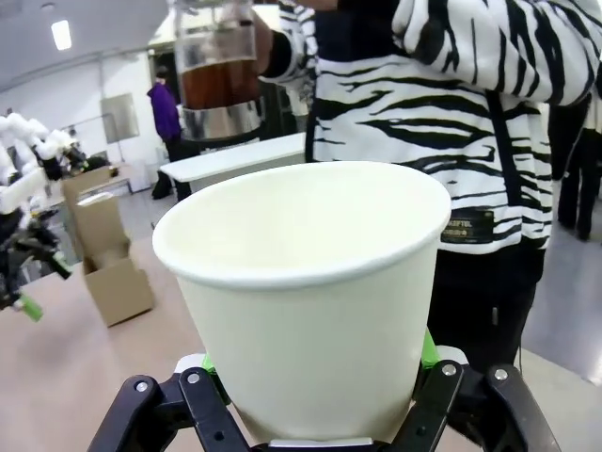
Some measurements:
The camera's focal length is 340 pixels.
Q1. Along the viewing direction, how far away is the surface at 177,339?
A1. Approximately 0.42 m

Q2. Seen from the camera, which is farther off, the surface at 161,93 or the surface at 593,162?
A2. The surface at 161,93

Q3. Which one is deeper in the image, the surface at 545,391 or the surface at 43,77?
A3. The surface at 43,77

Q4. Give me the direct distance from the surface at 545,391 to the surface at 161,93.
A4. Approximately 4.48 m

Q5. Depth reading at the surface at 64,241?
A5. Approximately 1.67 m

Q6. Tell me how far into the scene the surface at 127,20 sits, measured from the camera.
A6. Approximately 3.43 m

